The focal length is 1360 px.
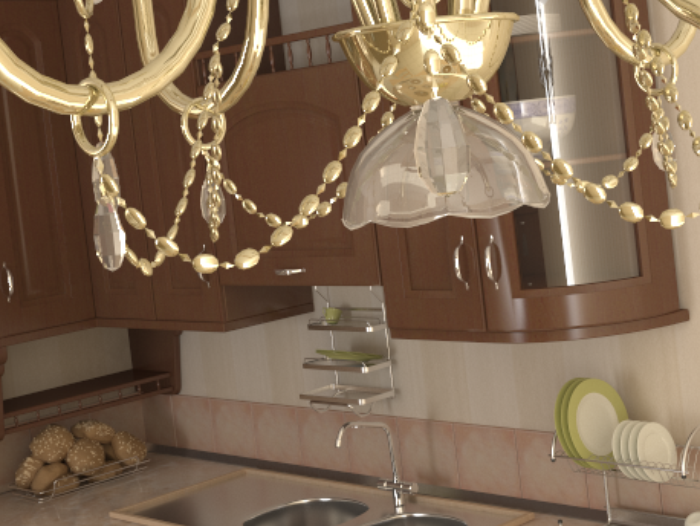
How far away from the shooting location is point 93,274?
3.93 m

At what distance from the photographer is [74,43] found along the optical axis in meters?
3.83

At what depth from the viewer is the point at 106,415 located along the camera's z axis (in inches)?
170

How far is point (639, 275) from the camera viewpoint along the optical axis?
2.74m

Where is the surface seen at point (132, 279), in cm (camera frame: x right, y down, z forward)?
(-60, 4, 380)

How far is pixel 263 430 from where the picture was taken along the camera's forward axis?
12.9 feet

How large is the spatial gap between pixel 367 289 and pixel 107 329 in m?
1.13

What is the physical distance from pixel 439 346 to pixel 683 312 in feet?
2.47

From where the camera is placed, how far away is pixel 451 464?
3386 mm

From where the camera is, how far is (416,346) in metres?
3.43

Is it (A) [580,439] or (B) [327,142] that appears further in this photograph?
(B) [327,142]

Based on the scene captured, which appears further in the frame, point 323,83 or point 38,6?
point 38,6

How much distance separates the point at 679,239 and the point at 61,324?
1862 mm

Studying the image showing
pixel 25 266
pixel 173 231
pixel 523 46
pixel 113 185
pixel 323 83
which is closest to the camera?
pixel 113 185

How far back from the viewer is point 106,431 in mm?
4051

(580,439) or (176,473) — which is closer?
(580,439)

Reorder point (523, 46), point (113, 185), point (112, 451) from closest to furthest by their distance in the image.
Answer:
point (113, 185), point (523, 46), point (112, 451)

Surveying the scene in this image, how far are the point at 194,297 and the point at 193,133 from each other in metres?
0.43

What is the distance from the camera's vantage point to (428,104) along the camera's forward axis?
1.56ft

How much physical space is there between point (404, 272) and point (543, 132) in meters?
0.48

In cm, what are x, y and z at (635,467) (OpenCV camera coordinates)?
(57, 41, 271)

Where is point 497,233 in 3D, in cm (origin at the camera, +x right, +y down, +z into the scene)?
(30, -6, 276)

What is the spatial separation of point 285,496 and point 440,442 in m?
0.46
